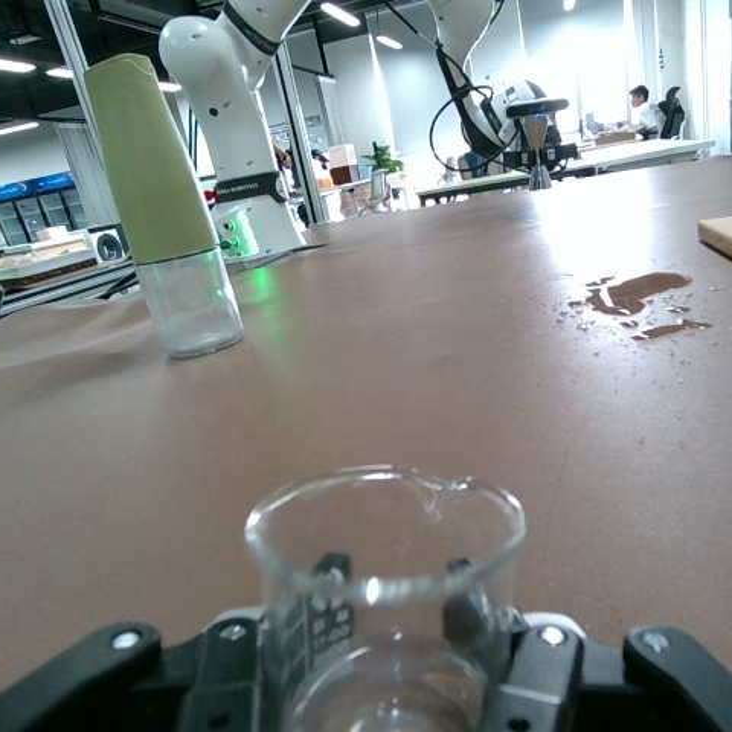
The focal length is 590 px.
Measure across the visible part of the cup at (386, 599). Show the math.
Real size: about 5.4 cm
Edge pixels: (266, 599), (511, 599)
Size in the image = 511 - 266 = 245 px
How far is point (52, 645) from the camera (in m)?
0.182
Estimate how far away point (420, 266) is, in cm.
72.5
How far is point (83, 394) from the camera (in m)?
0.447
